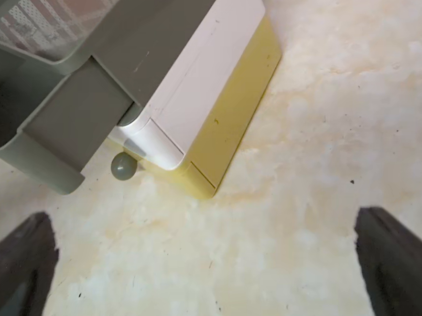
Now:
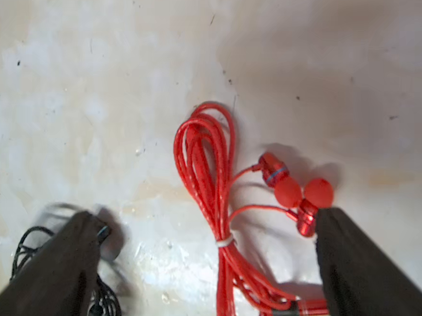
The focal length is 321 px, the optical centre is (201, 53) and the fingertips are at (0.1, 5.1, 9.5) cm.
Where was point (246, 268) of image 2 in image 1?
out of view
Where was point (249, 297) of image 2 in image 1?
out of view
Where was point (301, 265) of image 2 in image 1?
out of view
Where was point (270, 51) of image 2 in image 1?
[243, 287]
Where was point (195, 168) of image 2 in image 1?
out of view
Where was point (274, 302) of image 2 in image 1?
out of view
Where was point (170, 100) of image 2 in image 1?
out of view
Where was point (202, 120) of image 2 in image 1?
out of view
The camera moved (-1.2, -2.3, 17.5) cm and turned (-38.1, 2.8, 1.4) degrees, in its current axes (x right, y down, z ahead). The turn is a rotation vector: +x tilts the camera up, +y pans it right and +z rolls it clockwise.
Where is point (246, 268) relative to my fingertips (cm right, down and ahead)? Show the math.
Match in image 1: out of view, so can't triangulate
Depth by eye ~ 14.7 cm
Right of the camera ~ 2.0 cm
Down from the camera ~ 9.2 cm
From the fingertips = (right, down, depth) - fingertips = (2.0, 9.2, 14.7) - (0.1, 5.1, 9.5) = (1.9, 4.1, 5.2) cm
Would the fingertips close on that exact spot? no
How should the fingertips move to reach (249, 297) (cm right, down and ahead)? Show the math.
Match in image 1: out of view, so can't triangulate
Depth by eye ~ 14.9 cm
Right of the camera ~ 2.2 cm
Down from the camera ~ 10.6 cm
From the fingertips = (right, down, depth) - fingertips = (2.2, 10.6, 14.9) - (0.1, 5.1, 9.5) = (2.1, 5.5, 5.4) cm
Would the fingertips close on that exact spot? no
